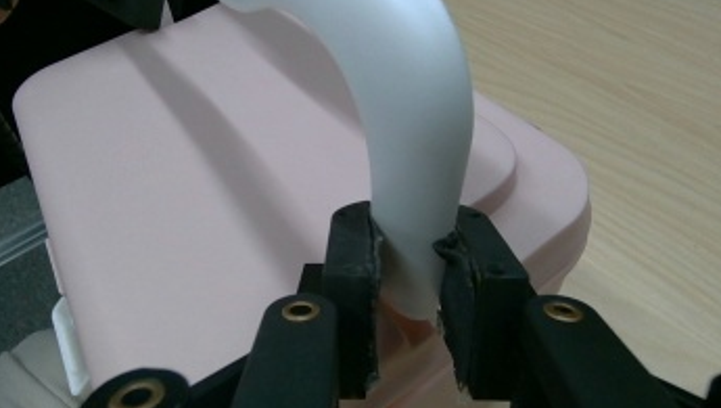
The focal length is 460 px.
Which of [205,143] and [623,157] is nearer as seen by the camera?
[205,143]

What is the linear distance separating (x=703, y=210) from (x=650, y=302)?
82mm

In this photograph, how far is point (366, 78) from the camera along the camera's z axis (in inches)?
3.23

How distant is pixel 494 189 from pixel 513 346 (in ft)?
0.239

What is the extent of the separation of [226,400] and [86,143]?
0.158m

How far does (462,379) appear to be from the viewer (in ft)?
0.262

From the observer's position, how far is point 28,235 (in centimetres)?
128.5

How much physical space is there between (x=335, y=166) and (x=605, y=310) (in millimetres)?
193

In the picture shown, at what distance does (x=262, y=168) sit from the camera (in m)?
0.167

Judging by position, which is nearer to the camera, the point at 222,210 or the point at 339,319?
the point at 339,319

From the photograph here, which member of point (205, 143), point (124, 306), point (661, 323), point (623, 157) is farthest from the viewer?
point (623, 157)

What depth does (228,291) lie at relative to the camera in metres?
0.117

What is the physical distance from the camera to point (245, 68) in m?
0.202

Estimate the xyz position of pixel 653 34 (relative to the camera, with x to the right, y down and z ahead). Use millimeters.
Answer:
(265, -154, 407)

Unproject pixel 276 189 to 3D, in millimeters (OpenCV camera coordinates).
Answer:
(-29, -5, 159)

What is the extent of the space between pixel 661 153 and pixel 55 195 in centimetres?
36.5

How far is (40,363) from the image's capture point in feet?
1.257

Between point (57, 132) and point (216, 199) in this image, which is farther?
point (57, 132)

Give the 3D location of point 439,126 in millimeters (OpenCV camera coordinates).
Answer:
(14, -14, 81)

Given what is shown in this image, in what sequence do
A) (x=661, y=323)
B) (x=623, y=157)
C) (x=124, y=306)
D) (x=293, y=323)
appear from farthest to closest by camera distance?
(x=623, y=157) > (x=661, y=323) > (x=124, y=306) > (x=293, y=323)

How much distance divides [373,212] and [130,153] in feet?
0.411

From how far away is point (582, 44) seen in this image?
1.354 feet

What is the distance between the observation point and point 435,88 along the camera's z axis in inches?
3.07
